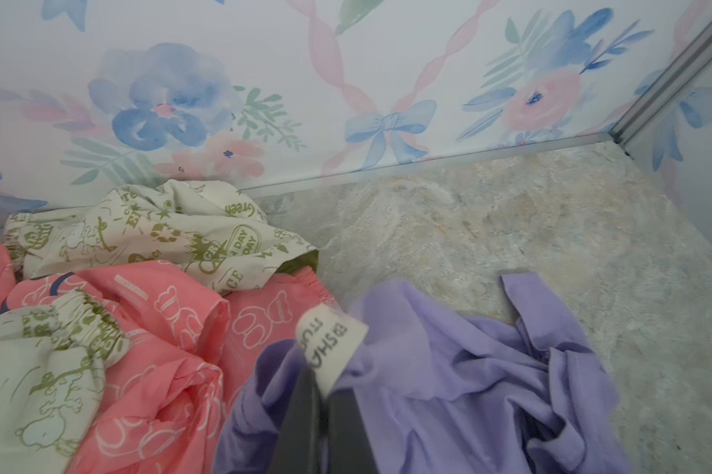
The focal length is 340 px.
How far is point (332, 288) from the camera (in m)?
0.43
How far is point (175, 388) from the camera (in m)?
0.27
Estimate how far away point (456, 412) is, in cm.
31.4
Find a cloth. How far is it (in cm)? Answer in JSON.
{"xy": [194, 224], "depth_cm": 39.4}
